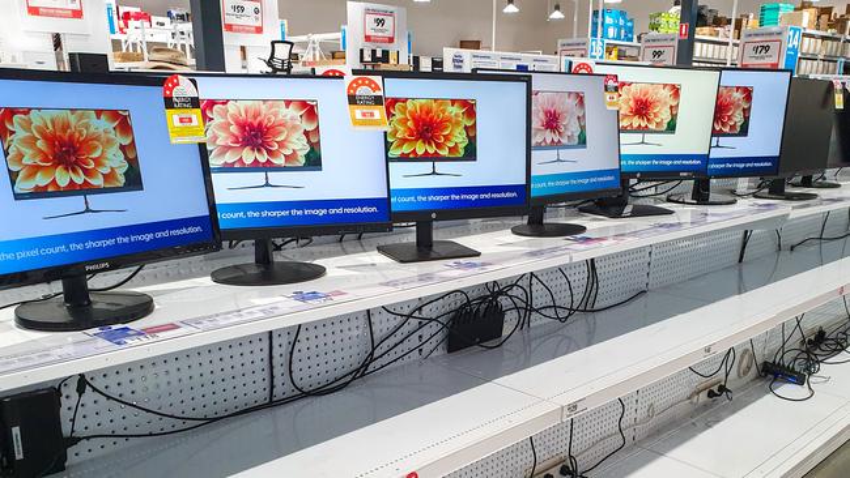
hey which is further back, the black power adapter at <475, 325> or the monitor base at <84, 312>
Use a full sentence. Comparing how far the black power adapter at <475, 325> and the monitor base at <84, 312> are from the camera, the farther is the black power adapter.
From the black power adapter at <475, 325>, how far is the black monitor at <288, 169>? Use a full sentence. The black power adapter at <475, 325> and the black monitor at <288, 169> sit about 2.4 feet from each other.
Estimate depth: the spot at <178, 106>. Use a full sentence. Looking through the camera, the spot at <178, 106> is about 5.2 feet away.
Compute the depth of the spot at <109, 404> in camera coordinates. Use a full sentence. Measured from the camera, the spot at <109, 404> is 5.7 feet away.
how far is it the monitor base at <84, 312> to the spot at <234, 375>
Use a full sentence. The monitor base at <84, 312> and the spot at <234, 375> sit about 1.6 feet from each other.
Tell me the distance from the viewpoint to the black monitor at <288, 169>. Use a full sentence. The black monitor at <288, 169> is at a depth of 5.9 feet.
